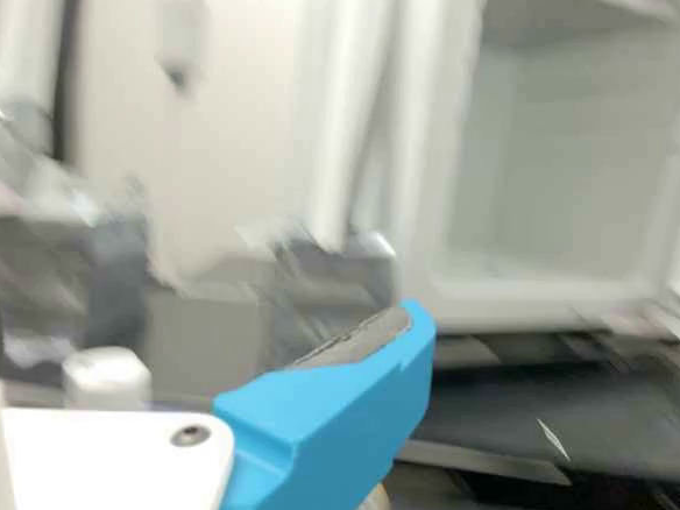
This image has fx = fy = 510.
what is distance of the point at 581,406 to the camera
(Unit: cm)
Answer:
42.5
What's the z-distance of the point at 41,246 from the camera, in cm?
Answer:
41.0
Give the 3D distance separating the point at 41,246 and the point at 323,254. (Unit: cm)
Answer:
22.4
Could you estimate how far the point at 207,314 is from the camera, in cm?
Answer:
60.1
Depth reading at the point at 143,453, in cm?
Answer:
6.4
Estimate depth: the point at 437,501. (Unit: cm)
Answer:
33.3
how far away is the point at 207,314 from the point at 437,501
(Unit: cm)
Answer:
35.8
